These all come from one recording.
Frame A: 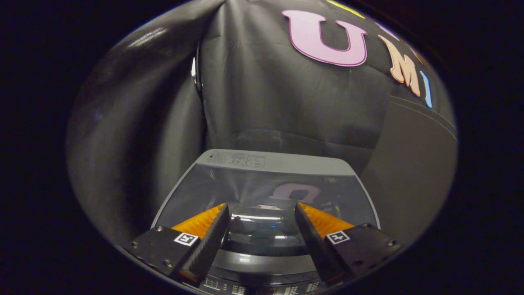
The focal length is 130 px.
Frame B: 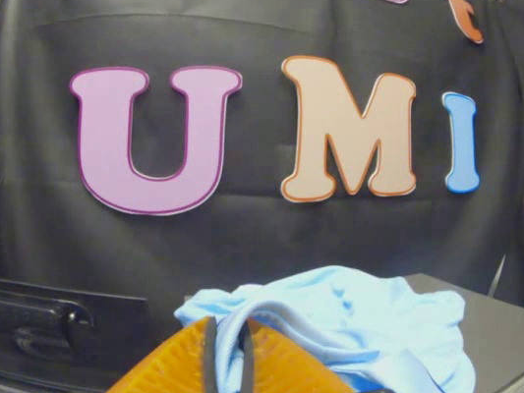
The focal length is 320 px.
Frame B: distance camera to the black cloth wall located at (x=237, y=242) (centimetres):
58
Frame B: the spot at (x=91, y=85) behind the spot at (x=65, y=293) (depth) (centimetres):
17
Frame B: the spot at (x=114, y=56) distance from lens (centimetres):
49
